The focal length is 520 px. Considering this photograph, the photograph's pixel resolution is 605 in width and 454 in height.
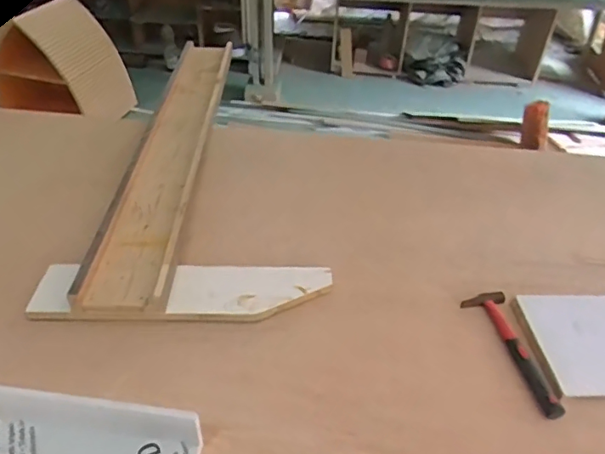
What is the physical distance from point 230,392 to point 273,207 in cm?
56.6

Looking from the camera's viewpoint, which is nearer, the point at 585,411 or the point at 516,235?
the point at 585,411

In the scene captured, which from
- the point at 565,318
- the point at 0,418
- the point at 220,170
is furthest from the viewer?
the point at 220,170

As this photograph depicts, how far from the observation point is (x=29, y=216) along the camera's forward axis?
1144 millimetres

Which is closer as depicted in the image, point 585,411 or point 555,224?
point 585,411

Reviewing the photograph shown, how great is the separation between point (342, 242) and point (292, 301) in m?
0.228

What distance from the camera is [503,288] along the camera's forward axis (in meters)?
0.999

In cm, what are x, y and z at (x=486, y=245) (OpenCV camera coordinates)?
(38.6, 3.8, 109.7)

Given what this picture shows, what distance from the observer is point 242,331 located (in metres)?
0.868

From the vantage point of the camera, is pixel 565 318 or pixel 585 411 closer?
pixel 585 411

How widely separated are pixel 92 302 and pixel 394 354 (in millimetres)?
512

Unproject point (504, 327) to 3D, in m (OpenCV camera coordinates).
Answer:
(0.345, 0.172, 0.894)

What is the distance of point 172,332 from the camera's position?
2.773ft

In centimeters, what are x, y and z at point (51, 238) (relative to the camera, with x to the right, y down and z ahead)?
(-52.3, 2.4, 108.8)

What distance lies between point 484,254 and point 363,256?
10.28 inches

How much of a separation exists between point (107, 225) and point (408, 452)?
0.679 m

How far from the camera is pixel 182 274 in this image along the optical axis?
0.954 metres

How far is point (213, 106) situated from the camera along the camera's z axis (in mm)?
1514

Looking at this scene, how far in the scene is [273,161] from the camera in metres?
1.370

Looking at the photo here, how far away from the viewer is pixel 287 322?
89.7cm

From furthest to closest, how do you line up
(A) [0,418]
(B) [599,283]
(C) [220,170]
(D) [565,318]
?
1. (C) [220,170]
2. (B) [599,283]
3. (D) [565,318]
4. (A) [0,418]

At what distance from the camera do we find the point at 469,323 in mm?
899

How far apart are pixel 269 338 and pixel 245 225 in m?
0.418
